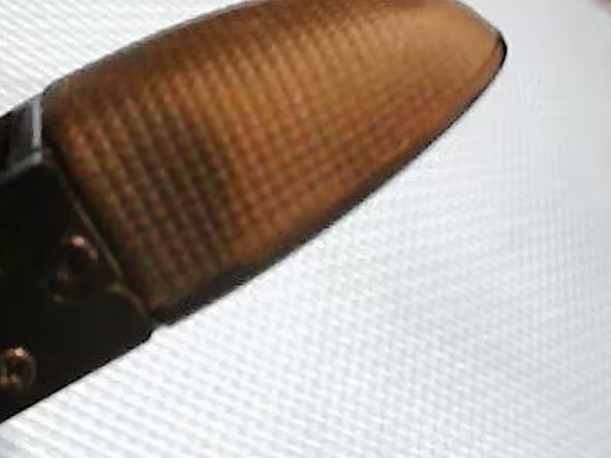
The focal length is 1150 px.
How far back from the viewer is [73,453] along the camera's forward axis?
0.23 m

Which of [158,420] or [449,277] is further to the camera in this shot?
[449,277]

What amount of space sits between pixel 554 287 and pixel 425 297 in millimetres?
62

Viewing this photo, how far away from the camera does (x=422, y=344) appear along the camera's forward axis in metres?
0.31

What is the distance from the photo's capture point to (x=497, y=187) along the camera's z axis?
1.234 feet

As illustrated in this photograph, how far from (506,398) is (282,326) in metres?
0.07

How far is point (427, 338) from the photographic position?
315 mm

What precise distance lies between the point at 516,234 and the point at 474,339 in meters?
0.06

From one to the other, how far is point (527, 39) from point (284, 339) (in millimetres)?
223

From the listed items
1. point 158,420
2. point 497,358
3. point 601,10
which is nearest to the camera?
point 158,420

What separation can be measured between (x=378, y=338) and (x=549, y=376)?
6.6cm

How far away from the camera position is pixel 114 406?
0.24m

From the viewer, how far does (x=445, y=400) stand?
305 mm

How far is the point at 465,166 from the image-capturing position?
0.37 m

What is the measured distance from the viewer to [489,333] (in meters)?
0.33

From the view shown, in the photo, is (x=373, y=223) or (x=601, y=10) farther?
(x=601, y=10)

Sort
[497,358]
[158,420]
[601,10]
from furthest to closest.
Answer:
[601,10]
[497,358]
[158,420]

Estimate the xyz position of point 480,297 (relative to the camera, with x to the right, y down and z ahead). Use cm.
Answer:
(5.3, 2.1, 33.8)

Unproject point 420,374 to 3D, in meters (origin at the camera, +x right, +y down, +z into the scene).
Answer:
(0.031, 0.039, 0.305)

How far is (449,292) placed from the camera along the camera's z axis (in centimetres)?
33.1

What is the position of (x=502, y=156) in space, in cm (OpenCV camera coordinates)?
(6.8, -2.5, 38.9)

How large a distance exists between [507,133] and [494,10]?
0.08m

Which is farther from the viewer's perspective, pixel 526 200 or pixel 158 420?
pixel 526 200
